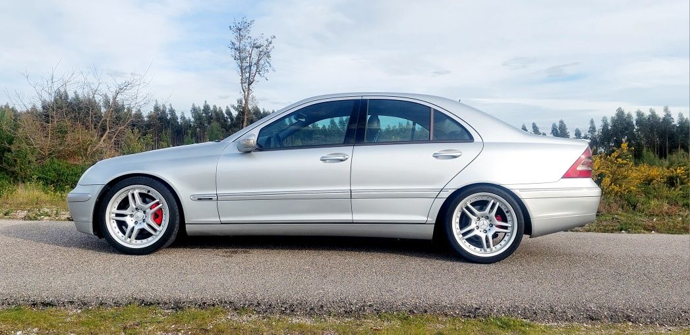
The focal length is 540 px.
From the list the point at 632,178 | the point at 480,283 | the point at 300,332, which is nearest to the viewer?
the point at 300,332

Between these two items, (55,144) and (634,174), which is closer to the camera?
(634,174)

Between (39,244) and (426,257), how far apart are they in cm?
378

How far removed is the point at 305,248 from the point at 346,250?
0.39 meters

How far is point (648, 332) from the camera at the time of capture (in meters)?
3.20

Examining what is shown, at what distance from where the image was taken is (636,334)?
10.3 ft

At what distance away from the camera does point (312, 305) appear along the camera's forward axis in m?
3.49

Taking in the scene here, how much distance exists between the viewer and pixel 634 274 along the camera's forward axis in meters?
4.41

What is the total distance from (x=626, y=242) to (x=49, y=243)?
595 centimetres

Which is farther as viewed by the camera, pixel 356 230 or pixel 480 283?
pixel 356 230

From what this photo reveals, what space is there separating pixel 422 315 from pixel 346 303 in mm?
503

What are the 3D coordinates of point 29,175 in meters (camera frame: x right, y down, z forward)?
(-8.31, 0.21, 14.30)

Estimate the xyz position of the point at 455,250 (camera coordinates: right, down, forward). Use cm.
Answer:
(96, 72, 469)

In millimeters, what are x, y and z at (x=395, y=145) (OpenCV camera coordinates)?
(445, -199, 4816)

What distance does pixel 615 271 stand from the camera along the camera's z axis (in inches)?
176

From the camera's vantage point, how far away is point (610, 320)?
11.1ft

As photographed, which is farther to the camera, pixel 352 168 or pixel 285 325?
pixel 352 168

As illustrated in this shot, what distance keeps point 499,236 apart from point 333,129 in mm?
1802

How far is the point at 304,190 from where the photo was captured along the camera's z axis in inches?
187

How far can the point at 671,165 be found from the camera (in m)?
13.1

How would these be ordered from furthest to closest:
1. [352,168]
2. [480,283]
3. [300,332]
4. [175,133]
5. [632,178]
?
[175,133]
[632,178]
[352,168]
[480,283]
[300,332]

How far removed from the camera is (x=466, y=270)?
174 inches

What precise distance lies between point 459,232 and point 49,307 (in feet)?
10.3
